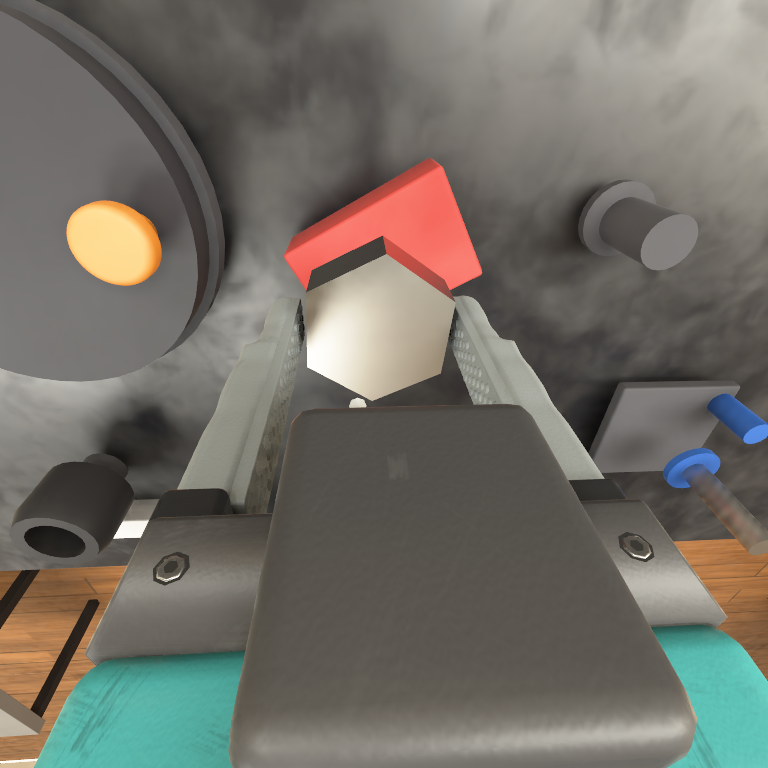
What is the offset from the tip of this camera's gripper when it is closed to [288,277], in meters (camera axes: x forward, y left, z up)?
(0.083, 0.056, 0.038)

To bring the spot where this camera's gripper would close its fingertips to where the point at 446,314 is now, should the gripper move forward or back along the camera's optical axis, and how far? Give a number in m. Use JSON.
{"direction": "back", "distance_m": 0.023}

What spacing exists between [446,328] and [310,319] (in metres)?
0.049

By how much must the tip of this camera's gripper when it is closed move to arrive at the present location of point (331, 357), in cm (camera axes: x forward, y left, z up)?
(-1.5, 1.6, -1.8)

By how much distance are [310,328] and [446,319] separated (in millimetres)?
49

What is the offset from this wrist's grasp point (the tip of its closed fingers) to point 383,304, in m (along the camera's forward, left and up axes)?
(-0.026, -0.003, -0.001)

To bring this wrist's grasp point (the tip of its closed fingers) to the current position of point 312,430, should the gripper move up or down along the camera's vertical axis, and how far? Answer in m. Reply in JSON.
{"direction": "down", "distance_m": 0.034}

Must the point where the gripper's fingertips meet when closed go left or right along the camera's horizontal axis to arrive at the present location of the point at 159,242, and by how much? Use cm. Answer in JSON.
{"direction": "left", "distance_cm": 9.5}

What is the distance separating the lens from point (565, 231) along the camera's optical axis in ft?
0.796

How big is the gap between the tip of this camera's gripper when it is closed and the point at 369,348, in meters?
0.022

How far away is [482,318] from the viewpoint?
14.6cm

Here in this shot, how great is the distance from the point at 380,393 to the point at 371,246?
5.6 cm

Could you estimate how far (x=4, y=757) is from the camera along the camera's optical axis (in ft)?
9.663

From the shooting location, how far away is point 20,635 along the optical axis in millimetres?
1941

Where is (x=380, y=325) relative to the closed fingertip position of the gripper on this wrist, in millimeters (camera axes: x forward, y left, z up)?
(-22, -2, -7)

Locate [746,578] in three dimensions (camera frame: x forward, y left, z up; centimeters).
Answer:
(204.0, -184.5, -99.0)

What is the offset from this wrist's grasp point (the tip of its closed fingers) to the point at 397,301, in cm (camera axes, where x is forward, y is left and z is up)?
(-2.7, -0.8, 0.0)

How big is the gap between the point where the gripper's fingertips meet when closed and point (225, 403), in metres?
0.081

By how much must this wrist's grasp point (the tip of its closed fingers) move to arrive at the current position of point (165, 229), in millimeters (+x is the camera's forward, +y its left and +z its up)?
(23, 100, 45)

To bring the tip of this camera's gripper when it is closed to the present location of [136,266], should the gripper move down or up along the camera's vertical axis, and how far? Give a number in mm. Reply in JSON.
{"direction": "up", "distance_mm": 22}
